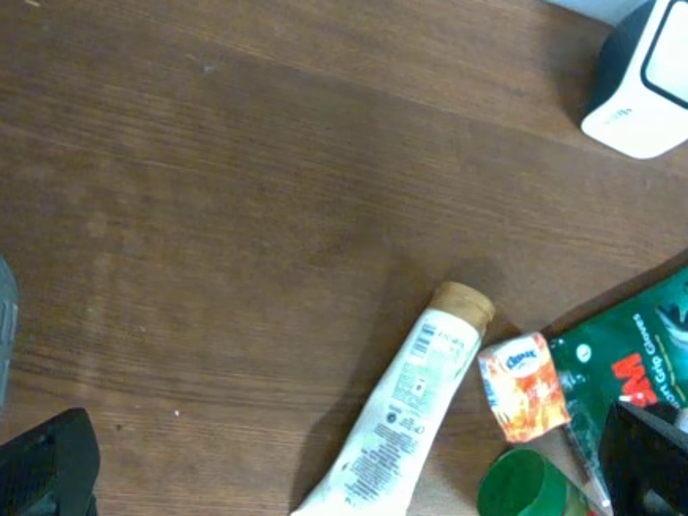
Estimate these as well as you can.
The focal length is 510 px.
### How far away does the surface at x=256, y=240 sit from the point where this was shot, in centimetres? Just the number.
38.6

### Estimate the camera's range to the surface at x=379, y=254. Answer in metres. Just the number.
0.413

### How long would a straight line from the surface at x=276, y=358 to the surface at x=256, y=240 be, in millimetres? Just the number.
89

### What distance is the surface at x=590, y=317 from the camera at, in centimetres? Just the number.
46.1

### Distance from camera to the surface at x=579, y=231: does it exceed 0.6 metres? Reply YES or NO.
NO

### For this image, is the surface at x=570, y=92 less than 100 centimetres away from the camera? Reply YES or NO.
YES

